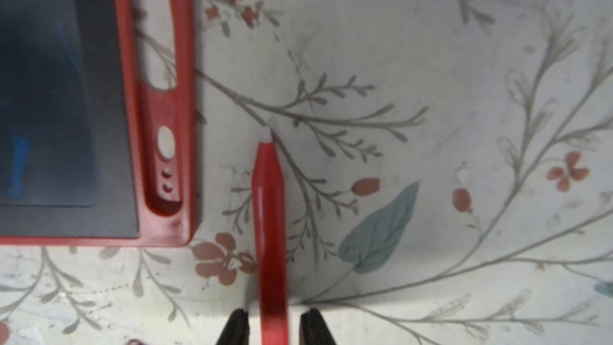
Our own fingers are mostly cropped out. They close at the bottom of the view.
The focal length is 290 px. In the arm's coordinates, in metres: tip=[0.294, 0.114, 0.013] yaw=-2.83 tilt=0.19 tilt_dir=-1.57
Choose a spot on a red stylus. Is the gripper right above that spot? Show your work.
Red stylus: pixel (267, 178)
Spot straight below the gripper: (281, 326)
Error right in the picture: about -0.004 m
Error up in the picture: about 0.046 m
Picture right, in the arm's axes = (cos(yaw), sin(yaw)) = (cos(-2.83), sin(-2.83)) = (-0.952, -0.307)
Picture up, in the arm's axes = (-sin(yaw), cos(yaw)) = (0.307, -0.952)
Move = error right * picture right + error up * picture up = -0.004 * (-0.952, -0.307) + 0.046 * (0.307, -0.952) = (0.018, -0.043) m
Target = tip + move = (0.294, 0.114) + (0.018, -0.043) = (0.312, 0.071) m
Length of the move = sqrt(0.018^2 + (-0.043)^2) = 0.047 m
Lined up (within 0.02 m)? 0.047 >= 0.02, so no
